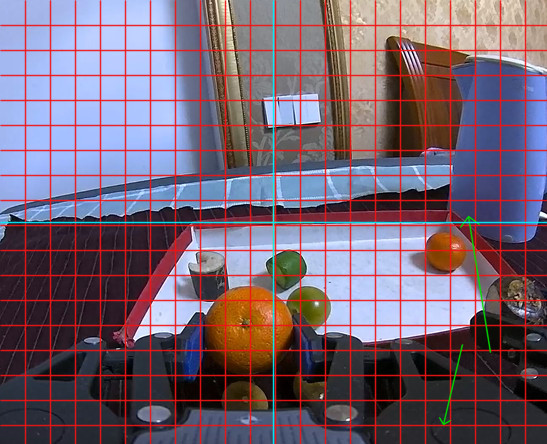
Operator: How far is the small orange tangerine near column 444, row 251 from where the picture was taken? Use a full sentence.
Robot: In camera coordinates, the small orange tangerine near column 444, row 251 has a depth of 284 mm.
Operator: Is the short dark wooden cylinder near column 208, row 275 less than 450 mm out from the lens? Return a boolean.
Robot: true
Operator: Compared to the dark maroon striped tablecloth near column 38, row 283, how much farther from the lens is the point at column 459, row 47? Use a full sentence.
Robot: In this image, the point at column 459, row 47 is behind the dark maroon striped tablecloth near column 38, row 283 by roughly 775 mm.
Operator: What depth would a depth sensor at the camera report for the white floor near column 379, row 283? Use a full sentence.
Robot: Along the camera's viewing axis, the white floor near column 379, row 283 is 286 mm out.
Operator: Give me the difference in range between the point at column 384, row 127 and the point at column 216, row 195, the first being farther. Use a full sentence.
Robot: The point at column 384, row 127 sits deeper in the scene than the point at column 216, row 195, by 548 mm.
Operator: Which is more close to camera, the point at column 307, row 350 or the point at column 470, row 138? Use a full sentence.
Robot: In the depth comparison of the point at column 307, row 350 and the point at column 470, row 138, the closer one is the point at column 307, row 350.
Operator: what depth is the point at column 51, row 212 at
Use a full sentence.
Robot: The range from the camera to the point at column 51, row 212 is 572 mm.
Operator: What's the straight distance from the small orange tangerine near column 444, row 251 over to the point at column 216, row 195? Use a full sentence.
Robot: A string stretched from the small orange tangerine near column 444, row 251 to the point at column 216, row 195 would measure 380 mm.
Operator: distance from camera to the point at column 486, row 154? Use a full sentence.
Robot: From the lens, the point at column 486, row 154 is about 330 mm away.
